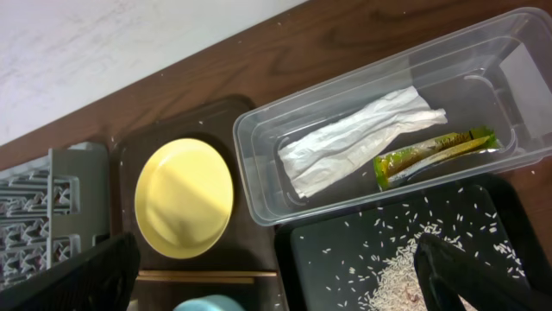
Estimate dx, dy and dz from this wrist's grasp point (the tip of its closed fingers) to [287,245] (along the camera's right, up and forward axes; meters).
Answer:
(0.020, -0.092, 0.294)

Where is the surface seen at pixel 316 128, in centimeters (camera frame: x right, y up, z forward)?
(5.9, 3.6, 38.6)

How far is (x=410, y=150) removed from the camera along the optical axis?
335 millimetres

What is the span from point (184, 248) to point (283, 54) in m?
0.343

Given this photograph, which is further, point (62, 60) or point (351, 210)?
point (62, 60)

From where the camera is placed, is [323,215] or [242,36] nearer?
[323,215]

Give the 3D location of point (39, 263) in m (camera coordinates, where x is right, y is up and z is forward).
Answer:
(-0.448, -0.210, 0.530)

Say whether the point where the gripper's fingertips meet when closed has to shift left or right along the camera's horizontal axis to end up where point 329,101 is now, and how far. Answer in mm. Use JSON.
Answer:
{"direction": "right", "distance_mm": 70}

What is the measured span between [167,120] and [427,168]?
41.5 cm

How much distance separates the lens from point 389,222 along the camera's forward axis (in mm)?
349

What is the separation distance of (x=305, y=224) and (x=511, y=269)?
0.232 metres

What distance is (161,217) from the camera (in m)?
0.466

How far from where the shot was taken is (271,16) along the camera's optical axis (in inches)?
18.15

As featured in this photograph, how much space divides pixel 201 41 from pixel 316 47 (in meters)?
0.200

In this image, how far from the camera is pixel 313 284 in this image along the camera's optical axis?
0.369 meters

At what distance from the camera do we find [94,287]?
0.075 m

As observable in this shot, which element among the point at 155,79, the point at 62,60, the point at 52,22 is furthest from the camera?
the point at 155,79

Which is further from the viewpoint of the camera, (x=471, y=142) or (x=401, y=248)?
(x=401, y=248)

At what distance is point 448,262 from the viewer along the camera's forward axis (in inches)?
3.04

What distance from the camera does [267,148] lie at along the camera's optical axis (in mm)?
397

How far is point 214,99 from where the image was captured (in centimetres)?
47.4

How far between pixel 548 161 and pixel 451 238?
0.131m

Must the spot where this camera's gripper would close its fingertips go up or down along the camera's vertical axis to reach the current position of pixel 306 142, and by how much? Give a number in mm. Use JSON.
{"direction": "up", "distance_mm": 52}

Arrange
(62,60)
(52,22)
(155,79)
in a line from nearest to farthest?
1. (52,22)
2. (62,60)
3. (155,79)

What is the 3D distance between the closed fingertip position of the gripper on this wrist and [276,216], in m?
0.236

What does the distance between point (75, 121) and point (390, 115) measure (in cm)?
61.4

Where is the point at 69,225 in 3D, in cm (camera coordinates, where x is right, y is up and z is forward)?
(-32.7, -11.5, 44.4)
